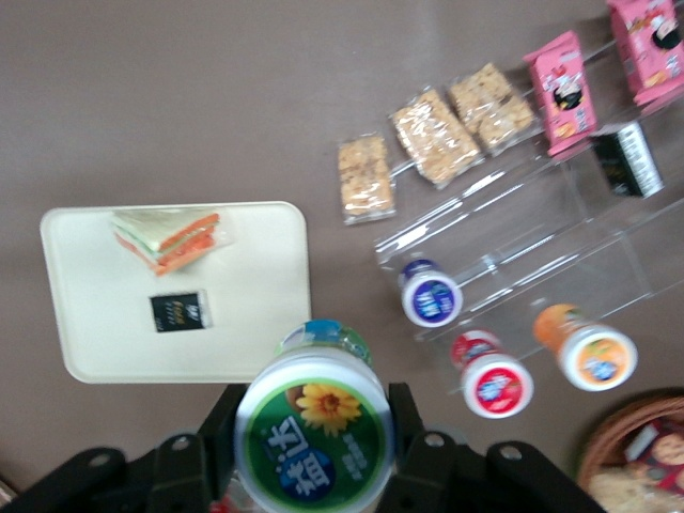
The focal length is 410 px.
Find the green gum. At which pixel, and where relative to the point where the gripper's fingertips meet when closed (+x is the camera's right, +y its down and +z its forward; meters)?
[313, 432], offset (-0.001, 0.002, -0.025)

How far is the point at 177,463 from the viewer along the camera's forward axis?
0.097 metres

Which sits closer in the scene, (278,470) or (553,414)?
(278,470)

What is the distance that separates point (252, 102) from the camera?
0.542m

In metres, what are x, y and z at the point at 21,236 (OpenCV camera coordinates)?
(-0.475, -0.030, 0.596)

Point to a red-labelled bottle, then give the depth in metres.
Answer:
[492,383], 0.358 metres

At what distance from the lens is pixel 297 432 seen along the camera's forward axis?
0.424 feet

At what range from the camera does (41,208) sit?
0.586 metres

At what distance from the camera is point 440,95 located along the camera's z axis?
52.7 centimetres

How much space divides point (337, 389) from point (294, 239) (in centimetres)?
45.5

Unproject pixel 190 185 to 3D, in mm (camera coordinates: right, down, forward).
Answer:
(-216, -99, 568)

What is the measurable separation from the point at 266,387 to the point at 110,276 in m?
0.570

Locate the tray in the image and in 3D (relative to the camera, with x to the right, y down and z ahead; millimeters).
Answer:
[97,321], at (-375, 96, 615)

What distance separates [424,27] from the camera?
20.19 inches

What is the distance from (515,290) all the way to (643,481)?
326 millimetres

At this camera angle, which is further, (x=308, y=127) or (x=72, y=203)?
(x=72, y=203)

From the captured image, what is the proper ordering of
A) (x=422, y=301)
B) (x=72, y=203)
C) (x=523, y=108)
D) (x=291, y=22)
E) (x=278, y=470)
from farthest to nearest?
(x=72, y=203) → (x=291, y=22) → (x=523, y=108) → (x=422, y=301) → (x=278, y=470)

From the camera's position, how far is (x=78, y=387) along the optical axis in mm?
641

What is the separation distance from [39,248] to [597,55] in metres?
0.805

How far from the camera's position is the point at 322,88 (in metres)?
0.534
